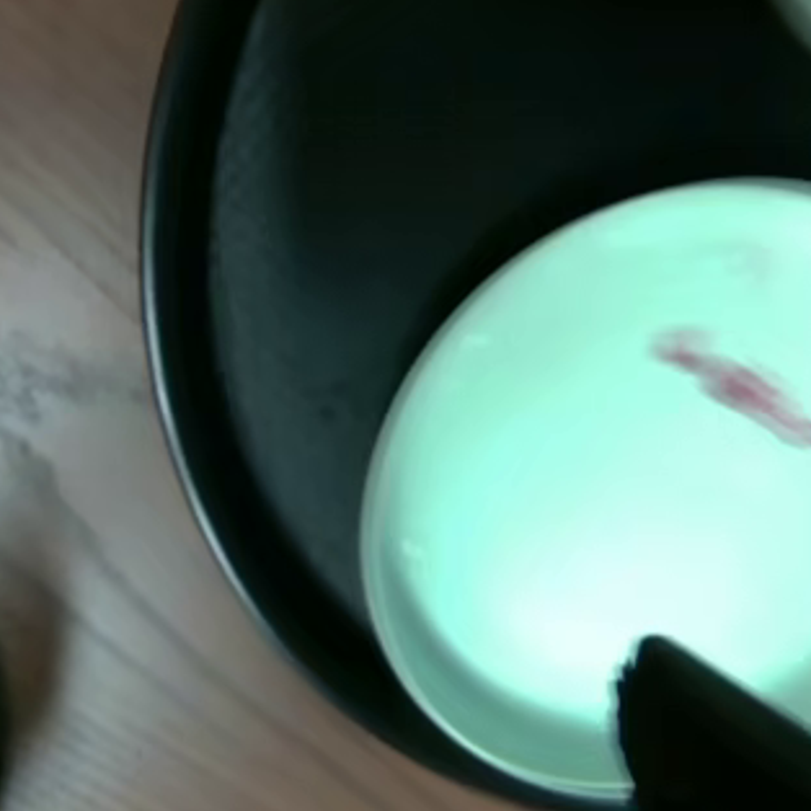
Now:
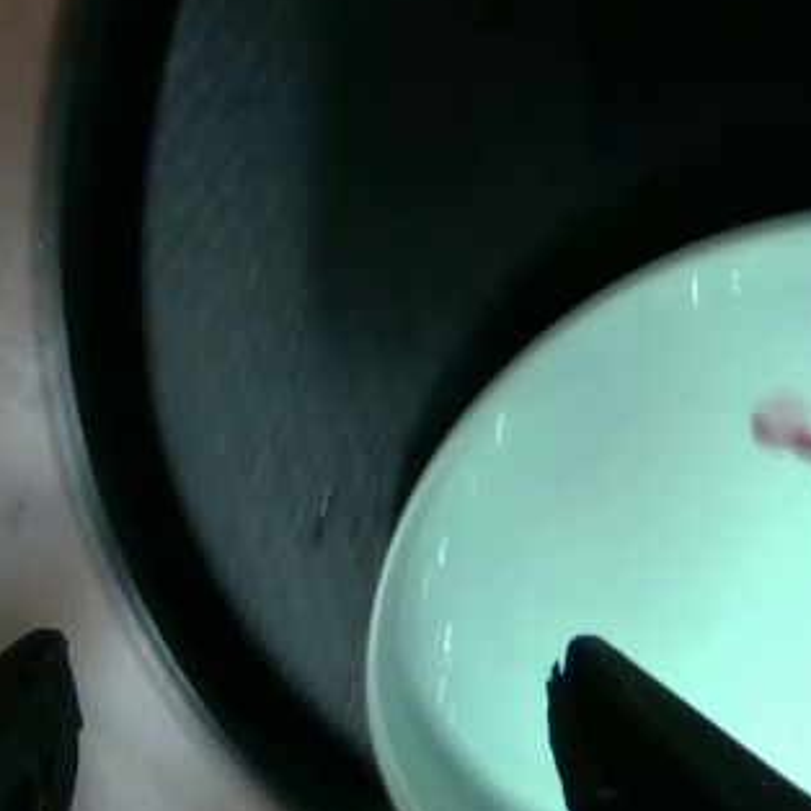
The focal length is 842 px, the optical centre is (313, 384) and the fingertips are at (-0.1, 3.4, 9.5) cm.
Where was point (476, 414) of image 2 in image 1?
[453, 334]
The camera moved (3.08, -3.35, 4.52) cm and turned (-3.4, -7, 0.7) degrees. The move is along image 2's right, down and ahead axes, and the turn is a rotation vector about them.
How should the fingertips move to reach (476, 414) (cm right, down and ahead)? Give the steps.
Same point in image 1: (453, 334)
Lens distortion: small
With the camera's turn undone = (453, 334) rotated by (3.4, 7, -0.7) degrees = (562, 279)
Parallax in y = 279 - 414 = -135 px
Pixels from centre = 279 - 384 = -105 px
Depth = (focal length * move down - pixels from centre * move ahead) / parallax = (842 * (-3.35) - (-105) * 4.52) / (-135) = (-2820.7 - (-474.6)) / (-135) = -2346.1 / (-135) = 17.4 cm
Right of the camera = (x - centre x) * depth / focal length = (476 - 313) * 17.4 / 842 = 3.4 cm
Down from the camera = (y - centre y) * depth / focal length = (414 - 384) * 17.4 / 842 = 0.6 cm
From the fingertips = (right, down, depth) - fingertips = (3.4, 0.6, 17.4) - (-0.1, 3.4, 9.5) = (3.5, -2.8, 7.9) cm
Between the fingers? no
